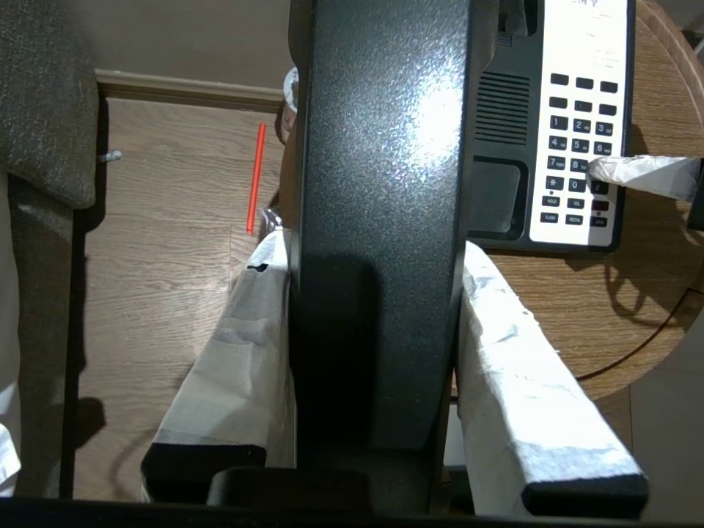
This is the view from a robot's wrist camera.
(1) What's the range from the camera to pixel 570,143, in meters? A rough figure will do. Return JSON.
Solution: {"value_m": 0.37}
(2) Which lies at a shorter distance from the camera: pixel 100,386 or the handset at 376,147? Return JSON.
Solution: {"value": "handset at 376,147"}
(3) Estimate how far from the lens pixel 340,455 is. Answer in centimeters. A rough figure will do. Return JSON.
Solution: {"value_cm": 11}
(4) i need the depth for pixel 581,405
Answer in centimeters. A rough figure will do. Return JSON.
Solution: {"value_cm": 8}
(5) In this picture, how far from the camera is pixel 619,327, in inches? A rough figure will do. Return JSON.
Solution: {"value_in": 17}
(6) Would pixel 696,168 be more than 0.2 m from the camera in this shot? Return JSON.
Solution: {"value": true}
